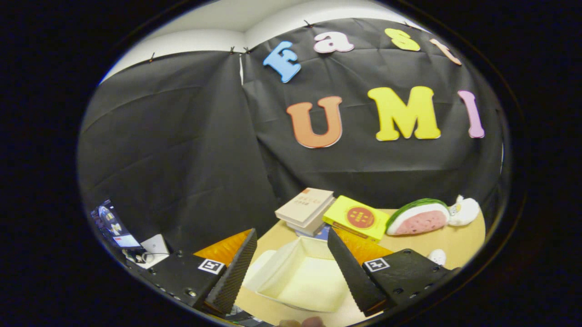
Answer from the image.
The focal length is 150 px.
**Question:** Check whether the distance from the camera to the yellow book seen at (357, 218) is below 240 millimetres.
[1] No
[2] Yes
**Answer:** [1] No

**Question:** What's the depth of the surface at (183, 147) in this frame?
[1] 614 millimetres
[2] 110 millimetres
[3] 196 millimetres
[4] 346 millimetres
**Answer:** [1] 614 millimetres

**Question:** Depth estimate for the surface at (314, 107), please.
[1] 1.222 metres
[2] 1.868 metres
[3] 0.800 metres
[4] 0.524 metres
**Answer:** [3] 0.800 metres

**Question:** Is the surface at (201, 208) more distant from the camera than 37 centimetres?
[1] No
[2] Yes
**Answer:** [2] Yes

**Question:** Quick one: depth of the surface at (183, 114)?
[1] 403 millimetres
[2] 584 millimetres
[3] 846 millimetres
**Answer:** [2] 584 millimetres

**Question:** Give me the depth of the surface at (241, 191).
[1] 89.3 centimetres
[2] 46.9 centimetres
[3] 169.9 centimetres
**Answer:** [1] 89.3 centimetres

